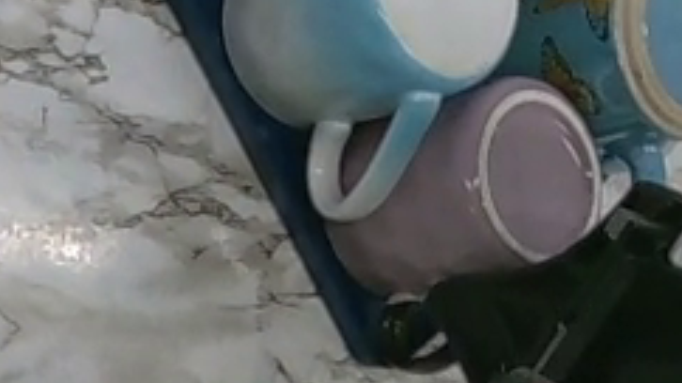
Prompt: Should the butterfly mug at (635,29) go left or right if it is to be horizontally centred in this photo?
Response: left

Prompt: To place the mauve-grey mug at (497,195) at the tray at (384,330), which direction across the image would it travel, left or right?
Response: left

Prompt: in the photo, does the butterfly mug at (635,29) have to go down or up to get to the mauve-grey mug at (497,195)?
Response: down

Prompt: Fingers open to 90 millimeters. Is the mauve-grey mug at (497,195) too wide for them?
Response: No

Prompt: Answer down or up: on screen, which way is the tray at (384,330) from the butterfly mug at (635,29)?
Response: down

